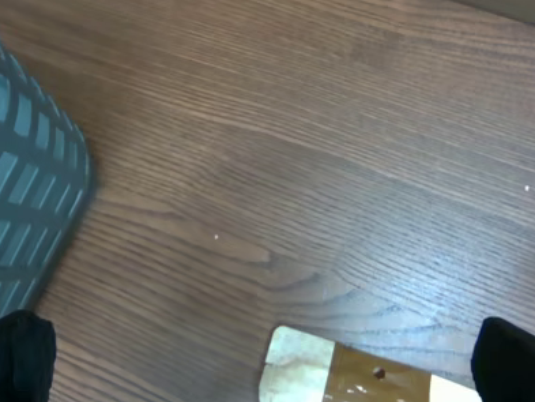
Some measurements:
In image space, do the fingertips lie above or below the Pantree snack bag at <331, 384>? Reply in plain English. The fingertips appear above the Pantree snack bag at <331, 384> in the picture.
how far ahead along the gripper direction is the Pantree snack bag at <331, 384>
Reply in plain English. Something like 13.4cm.
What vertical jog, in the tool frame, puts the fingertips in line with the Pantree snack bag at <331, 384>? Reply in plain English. 17.9cm down in the wrist view.
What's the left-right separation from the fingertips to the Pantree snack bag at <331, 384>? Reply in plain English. 4.9cm to the right, approximately.
